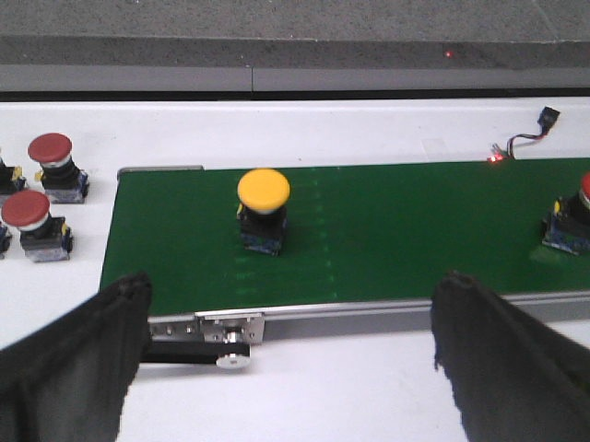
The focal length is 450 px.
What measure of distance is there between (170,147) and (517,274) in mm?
392

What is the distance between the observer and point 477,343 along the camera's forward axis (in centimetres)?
9.3

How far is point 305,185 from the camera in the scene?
17.08 inches

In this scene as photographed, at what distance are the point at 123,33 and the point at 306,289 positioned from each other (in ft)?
1.16

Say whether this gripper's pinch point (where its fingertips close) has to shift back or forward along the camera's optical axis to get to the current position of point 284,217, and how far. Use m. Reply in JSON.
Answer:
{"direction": "forward", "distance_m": 0.255}

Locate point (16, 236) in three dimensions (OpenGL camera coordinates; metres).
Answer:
(-0.277, -0.034, -0.454)

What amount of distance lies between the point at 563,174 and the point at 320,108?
0.29 metres

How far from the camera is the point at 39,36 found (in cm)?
49.8

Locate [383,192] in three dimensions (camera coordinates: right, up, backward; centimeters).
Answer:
(8.4, 0.9, -43.4)

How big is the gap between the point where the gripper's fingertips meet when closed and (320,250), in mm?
277

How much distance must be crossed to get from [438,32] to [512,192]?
230 millimetres

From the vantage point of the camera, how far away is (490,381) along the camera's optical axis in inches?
3.47

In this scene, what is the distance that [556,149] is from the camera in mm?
586

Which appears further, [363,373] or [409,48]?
[409,48]

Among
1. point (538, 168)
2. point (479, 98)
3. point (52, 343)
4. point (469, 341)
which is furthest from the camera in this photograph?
point (479, 98)

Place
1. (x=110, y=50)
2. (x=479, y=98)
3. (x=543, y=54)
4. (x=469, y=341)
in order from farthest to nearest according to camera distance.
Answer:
(x=479, y=98), (x=543, y=54), (x=110, y=50), (x=469, y=341)

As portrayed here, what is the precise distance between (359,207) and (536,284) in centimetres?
16.2

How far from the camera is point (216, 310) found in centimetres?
35.3

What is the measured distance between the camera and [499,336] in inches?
3.36

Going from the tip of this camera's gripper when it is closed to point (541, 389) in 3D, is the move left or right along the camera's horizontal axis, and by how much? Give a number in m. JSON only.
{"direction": "right", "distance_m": 0.039}

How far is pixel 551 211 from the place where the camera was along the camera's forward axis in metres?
0.44

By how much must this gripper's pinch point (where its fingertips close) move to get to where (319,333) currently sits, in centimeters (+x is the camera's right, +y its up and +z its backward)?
(2.2, -8.9, -30.6)

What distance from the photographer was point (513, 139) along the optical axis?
59.0cm

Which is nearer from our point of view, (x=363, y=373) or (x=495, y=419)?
(x=495, y=419)

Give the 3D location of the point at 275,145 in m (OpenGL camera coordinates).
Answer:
(-0.026, 0.071, -0.558)

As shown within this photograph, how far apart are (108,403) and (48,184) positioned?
16.79 inches

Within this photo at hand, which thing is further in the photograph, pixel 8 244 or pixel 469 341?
pixel 8 244
